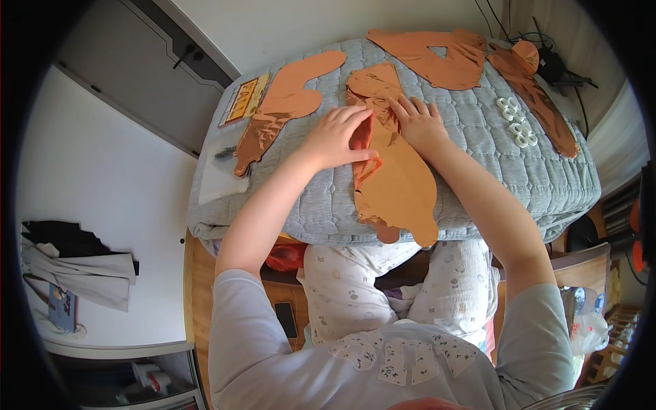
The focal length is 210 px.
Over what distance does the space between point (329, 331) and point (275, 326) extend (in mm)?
265

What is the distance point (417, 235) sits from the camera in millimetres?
305

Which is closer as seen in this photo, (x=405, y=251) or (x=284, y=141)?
(x=284, y=141)

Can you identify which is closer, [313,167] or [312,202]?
[313,167]

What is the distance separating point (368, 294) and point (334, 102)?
0.483 m

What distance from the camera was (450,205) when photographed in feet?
1.054

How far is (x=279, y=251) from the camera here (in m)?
0.720

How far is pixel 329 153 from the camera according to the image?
0.350 m

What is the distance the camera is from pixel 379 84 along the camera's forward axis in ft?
1.383

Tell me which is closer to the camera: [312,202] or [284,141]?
[312,202]

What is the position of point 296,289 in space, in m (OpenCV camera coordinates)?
(-0.141, 0.272, 0.702)

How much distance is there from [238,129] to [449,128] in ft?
1.765

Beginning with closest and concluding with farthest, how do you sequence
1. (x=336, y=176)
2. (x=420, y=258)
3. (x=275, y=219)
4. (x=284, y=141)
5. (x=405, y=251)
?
(x=275, y=219), (x=336, y=176), (x=284, y=141), (x=405, y=251), (x=420, y=258)

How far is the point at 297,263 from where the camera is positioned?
0.648m

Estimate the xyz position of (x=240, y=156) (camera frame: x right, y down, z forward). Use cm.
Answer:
(-23.9, -14.2, 47.3)

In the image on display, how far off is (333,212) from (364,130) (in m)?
0.179

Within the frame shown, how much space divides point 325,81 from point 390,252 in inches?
18.94

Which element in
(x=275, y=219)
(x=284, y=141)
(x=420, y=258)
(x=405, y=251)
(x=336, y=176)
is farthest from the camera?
(x=420, y=258)

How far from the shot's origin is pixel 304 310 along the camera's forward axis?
0.704 meters

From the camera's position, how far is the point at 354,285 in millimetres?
495

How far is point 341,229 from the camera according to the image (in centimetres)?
40.8

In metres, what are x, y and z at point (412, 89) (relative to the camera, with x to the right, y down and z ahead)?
(0.173, -0.281, 0.391)

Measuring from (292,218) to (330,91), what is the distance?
32.3 cm
